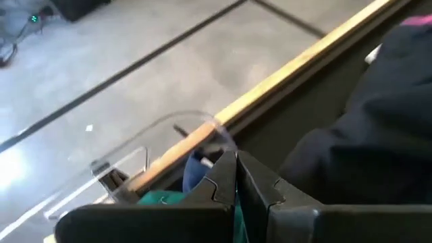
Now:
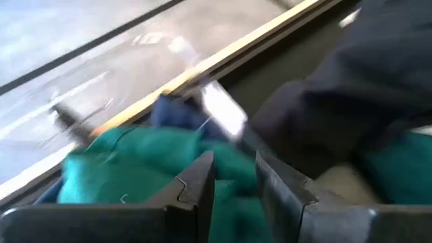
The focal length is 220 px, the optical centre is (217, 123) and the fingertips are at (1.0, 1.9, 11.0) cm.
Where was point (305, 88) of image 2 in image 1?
[332, 139]
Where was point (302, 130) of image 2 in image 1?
[332, 182]
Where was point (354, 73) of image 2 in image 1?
[386, 124]
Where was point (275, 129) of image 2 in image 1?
[303, 179]
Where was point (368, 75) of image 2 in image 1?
[399, 127]
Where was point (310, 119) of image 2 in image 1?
[340, 170]
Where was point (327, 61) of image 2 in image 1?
[352, 112]
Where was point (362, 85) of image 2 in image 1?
[394, 138]
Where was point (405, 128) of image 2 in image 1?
out of view
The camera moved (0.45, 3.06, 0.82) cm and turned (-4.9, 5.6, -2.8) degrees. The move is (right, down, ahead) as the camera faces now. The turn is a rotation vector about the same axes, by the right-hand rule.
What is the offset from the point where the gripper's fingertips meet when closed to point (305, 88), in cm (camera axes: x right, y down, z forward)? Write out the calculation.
Match in image 1: (332, 139)
Lens distortion: small
Corrected for the turn = (332, 139) rotated by (4.9, -5.6, 2.8) degrees = (305, 125)
Disparity in y = 125 − 88 = 37 px
Pixels from centre = 125 − 123 = 2 px
Depth = (focal length × move down − pixels from centre × move ahead) / disparity = (220 × 3.06 − 2 × 0.82) / 37 = (673.2 − 1.64) / 37 = 671.56 / 37 = 18.2 cm
Right of the camera = (x − centre x) × depth / focal length = (305 − 217) × 18.2 / 220 = 7.3 cm
Down from the camera = (y − centre y) × depth / focal length = (88 − 123) × 18.2 / 220 = -2.9 cm
Offset = (right, down, depth) − fingertips = (7.3, -2.9, 18.2) − (1.0, 1.9, 11.0) = (6.3, -4.8, 7.2) cm
Would the fingertips close on that exact spot? no
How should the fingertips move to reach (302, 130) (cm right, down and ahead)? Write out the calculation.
Match in image 1: (332, 182)
Lens distortion: small
Corrected for the turn = (332, 182) rotated by (4.9, -5.6, 2.8) degrees = (302, 165)
Disparity in y = 165 − 130 = 35 px
Pixels from centre = 165 − 123 = 42 px
Depth = (focal length × move down − pixels from centre × move ahead) / disparity = (220 × 3.06 − 42 × 0.82) / 35 = (673.2 − 34.44) / 35 = 638.76 / 35 = 18.3 cm
Right of the camera = (x − centre x) × depth / focal length = (302 − 217) × 18.3 / 220 = 7.1 cm
Down from the camera = (y − centre y) × depth / focal length = (130 − 123) × 18.3 / 220 = 0.6 cm
Offset = (right, down, depth) − fingertips = (7.1, 0.6, 18.3) − (1.0, 1.9, 11.0) = (6.1, -1.3, 7.3) cm
Would the fingertips close on that exact spot? no
